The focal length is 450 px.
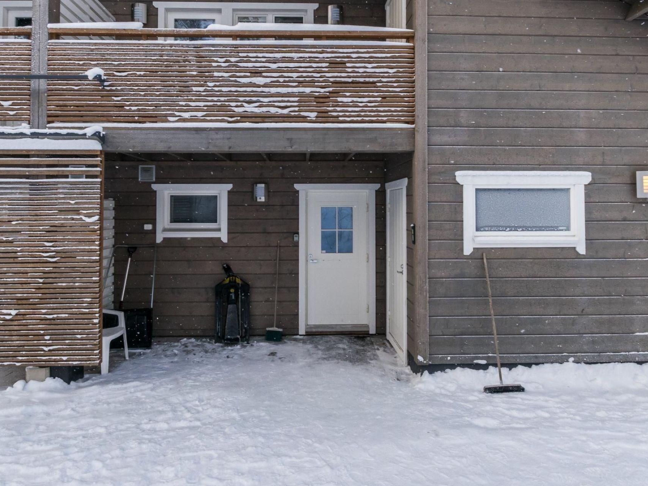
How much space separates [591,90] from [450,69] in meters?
1.50

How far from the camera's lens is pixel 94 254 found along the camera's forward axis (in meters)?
4.30

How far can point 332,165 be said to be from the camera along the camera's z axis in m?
6.16

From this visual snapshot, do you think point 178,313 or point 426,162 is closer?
point 426,162

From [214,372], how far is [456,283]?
270cm

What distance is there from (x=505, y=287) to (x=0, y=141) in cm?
520

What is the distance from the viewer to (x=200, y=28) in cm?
614

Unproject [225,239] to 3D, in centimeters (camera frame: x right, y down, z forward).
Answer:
(-136, -6, 612)

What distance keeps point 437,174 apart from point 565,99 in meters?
1.55

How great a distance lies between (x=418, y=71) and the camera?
4.52 m

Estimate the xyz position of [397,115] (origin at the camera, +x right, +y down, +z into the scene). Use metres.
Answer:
(0.74, -1.30, 4.58)

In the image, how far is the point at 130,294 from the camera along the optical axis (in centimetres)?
606

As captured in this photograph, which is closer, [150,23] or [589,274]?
[589,274]

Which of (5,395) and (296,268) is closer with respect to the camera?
(5,395)

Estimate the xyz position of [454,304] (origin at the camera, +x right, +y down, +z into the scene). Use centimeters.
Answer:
(133, 63, 467)

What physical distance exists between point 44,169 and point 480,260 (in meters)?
4.41

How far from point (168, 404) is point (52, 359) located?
1274 mm

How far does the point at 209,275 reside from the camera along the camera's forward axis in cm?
613

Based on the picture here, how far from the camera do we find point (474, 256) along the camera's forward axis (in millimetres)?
4695

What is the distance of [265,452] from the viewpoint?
3217 mm

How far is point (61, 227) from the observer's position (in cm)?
425
